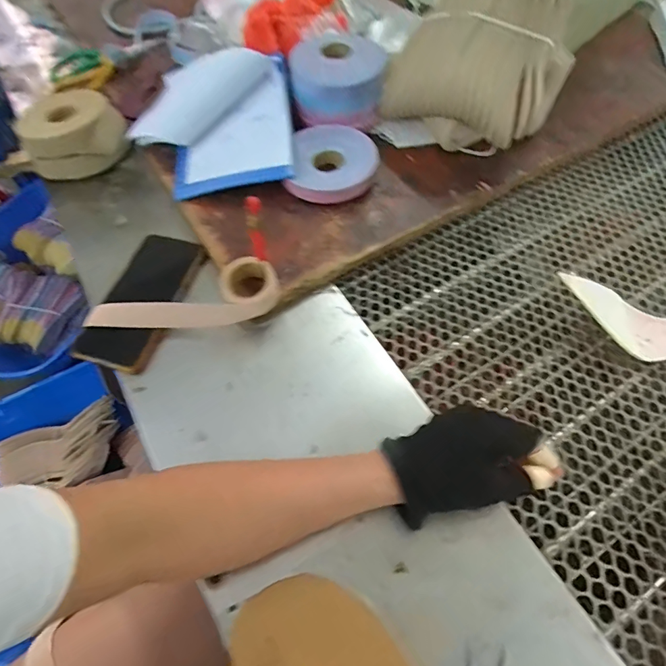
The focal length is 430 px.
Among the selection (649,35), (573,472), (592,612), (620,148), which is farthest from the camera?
(649,35)

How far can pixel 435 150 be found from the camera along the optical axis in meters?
0.556

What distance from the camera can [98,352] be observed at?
1.404 ft

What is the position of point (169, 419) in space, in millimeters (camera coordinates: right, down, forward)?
(-150, 80, 394)

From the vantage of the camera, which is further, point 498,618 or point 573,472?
point 573,472

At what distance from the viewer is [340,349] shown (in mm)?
423

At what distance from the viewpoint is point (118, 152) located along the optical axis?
21.02 inches

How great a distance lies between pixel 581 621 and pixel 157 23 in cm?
88.7

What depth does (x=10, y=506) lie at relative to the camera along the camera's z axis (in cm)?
22.1

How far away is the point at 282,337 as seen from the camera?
1.429 feet

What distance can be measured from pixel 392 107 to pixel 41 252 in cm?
115.7

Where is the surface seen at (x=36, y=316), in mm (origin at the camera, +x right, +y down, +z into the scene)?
(-779, -44, 1125)

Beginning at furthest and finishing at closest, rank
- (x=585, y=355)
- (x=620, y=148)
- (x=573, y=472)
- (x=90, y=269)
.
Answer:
(x=90, y=269) > (x=620, y=148) > (x=585, y=355) > (x=573, y=472)

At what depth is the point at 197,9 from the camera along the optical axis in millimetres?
714

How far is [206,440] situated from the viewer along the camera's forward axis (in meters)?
0.388

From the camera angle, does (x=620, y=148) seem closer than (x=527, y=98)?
No

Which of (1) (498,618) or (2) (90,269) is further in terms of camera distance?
(2) (90,269)

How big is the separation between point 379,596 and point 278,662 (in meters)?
0.083

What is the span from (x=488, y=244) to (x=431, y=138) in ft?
0.504

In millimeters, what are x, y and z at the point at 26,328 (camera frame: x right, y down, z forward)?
(-808, -12, 1126)

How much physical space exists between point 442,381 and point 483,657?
221 millimetres

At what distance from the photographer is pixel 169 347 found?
424 millimetres

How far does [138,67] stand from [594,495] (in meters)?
0.805
